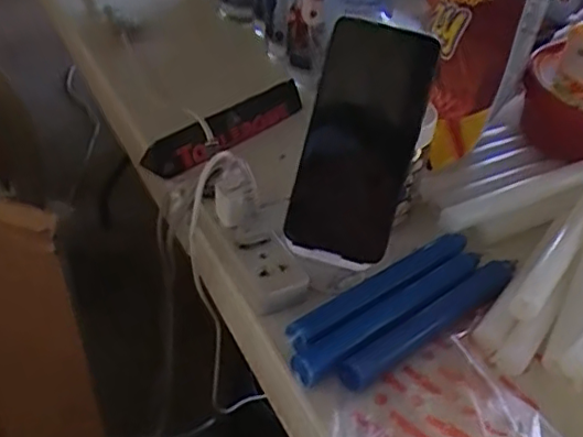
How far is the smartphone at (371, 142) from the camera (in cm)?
47.0
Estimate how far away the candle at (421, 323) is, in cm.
49.2
